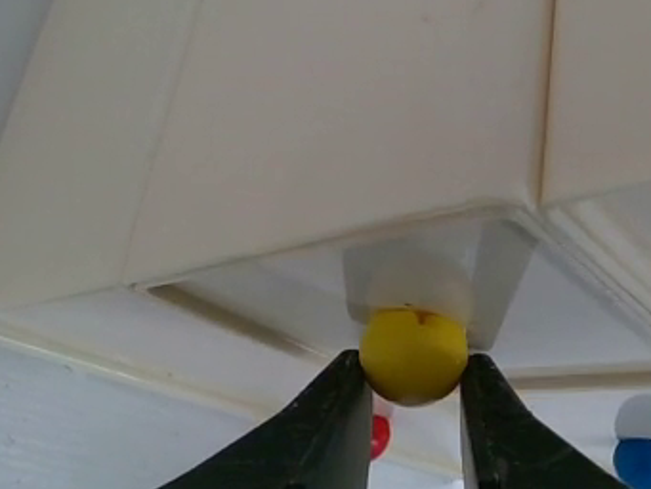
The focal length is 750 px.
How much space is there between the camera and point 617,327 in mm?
117

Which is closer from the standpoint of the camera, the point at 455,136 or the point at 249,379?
the point at 455,136

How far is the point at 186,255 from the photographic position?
4.86 inches

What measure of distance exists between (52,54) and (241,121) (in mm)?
103

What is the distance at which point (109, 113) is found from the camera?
0.167 meters

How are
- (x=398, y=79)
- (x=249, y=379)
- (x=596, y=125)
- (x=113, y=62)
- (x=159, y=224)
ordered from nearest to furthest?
1. (x=596, y=125)
2. (x=398, y=79)
3. (x=159, y=224)
4. (x=113, y=62)
5. (x=249, y=379)

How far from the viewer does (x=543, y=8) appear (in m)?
0.090

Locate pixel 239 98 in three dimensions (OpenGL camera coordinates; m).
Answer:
(-0.014, 0.024, -0.131)

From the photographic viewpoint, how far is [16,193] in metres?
0.187

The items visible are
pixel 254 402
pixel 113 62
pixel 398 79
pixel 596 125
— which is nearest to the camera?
pixel 596 125

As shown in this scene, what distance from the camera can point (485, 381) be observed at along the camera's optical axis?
119 mm

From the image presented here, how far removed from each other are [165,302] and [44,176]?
0.059 m

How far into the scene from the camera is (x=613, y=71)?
0.080 m

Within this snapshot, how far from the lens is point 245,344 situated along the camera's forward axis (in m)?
0.162

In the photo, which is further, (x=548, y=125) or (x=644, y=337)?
(x=644, y=337)

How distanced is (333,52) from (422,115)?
0.085 ft

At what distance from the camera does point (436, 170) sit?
9.1 centimetres

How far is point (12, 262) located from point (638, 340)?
131mm

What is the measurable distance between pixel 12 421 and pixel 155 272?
9.7 cm

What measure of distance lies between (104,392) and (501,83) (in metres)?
0.165

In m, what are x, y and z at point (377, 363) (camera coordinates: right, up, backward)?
(0.009, -0.021, -0.131)

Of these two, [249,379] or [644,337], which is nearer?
[644,337]

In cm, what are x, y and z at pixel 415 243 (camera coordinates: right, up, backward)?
(1.2, 0.0, -9.8)
